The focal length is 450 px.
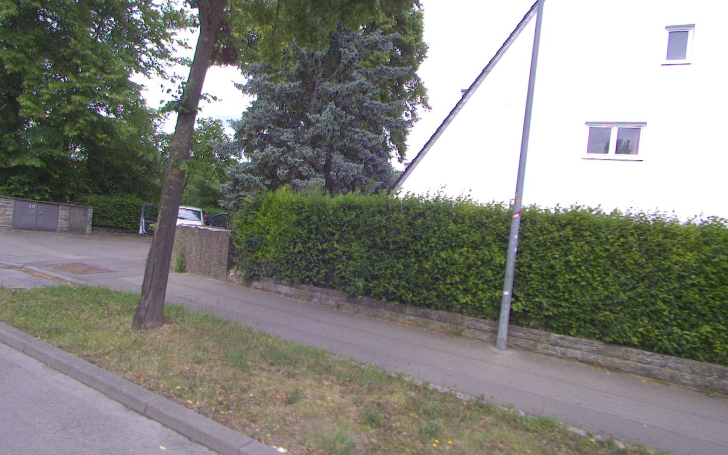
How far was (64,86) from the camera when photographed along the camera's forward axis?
54.9 feet

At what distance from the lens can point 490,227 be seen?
7212mm

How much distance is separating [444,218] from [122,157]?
60.9ft

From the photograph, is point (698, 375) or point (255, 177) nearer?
point (698, 375)

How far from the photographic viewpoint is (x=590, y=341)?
6.29 metres

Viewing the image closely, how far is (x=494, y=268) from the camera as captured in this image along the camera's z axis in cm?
699

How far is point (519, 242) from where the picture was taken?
6817 mm

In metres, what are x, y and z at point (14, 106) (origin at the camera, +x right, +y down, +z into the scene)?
(-14.29, -4.74, 18.42)

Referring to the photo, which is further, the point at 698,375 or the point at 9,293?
the point at 9,293

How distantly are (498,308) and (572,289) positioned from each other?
3.62 ft

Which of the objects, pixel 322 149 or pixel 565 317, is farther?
pixel 322 149

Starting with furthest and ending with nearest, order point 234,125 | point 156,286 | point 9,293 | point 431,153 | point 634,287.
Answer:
point 234,125 > point 431,153 > point 9,293 > point 634,287 > point 156,286

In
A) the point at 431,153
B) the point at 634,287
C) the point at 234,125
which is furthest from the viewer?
the point at 234,125

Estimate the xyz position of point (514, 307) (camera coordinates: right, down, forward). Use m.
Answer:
(2.22, 1.14, 6.67)

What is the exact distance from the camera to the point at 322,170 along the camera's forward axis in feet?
62.1

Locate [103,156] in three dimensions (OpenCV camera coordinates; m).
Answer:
(-11.83, -3.13, 20.46)

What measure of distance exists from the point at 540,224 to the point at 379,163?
1210cm

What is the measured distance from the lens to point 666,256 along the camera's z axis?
19.5 feet

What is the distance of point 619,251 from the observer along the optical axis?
6198mm

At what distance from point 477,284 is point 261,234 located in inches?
186

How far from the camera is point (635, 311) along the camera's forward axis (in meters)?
6.01

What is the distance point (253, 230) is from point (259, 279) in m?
1.04

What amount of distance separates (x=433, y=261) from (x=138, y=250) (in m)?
11.8
